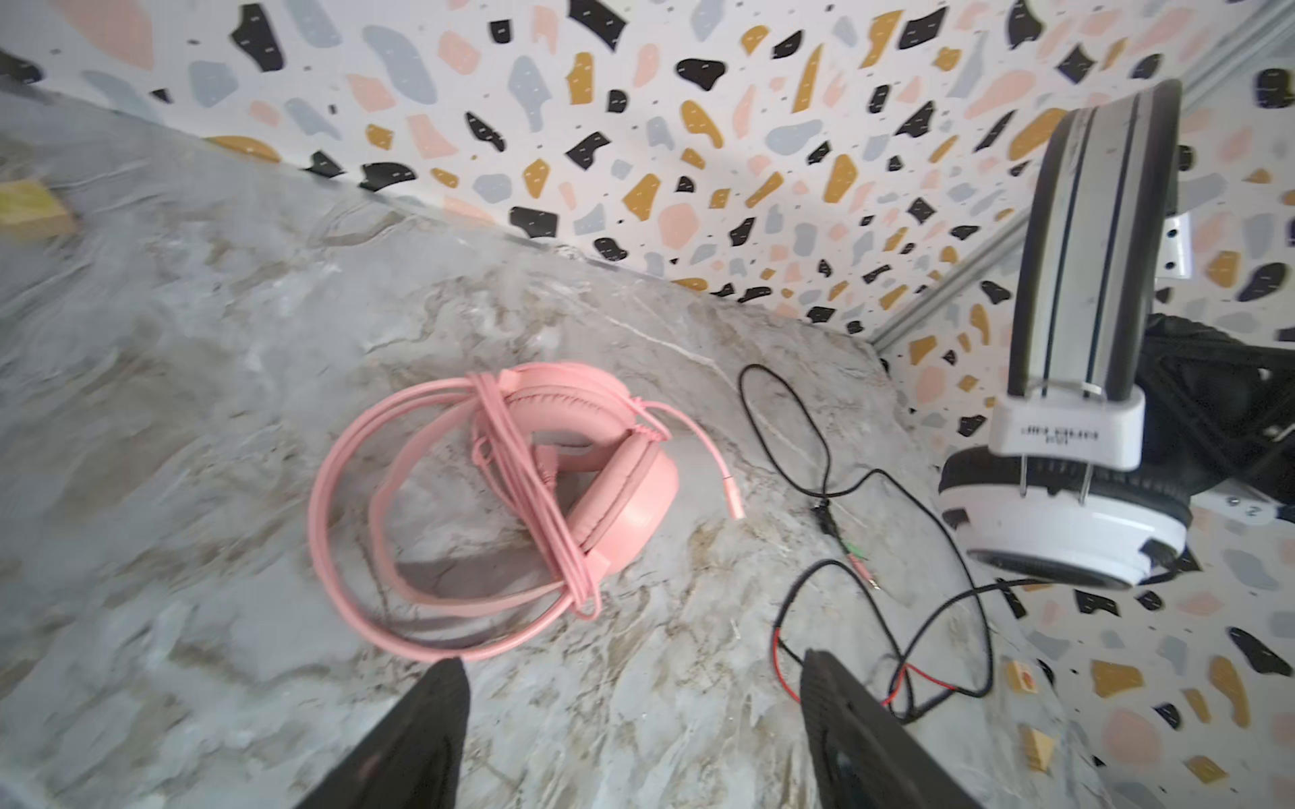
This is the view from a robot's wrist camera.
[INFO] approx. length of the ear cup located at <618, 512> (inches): 3
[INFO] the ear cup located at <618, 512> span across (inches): 2
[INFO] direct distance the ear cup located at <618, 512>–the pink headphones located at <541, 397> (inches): 3
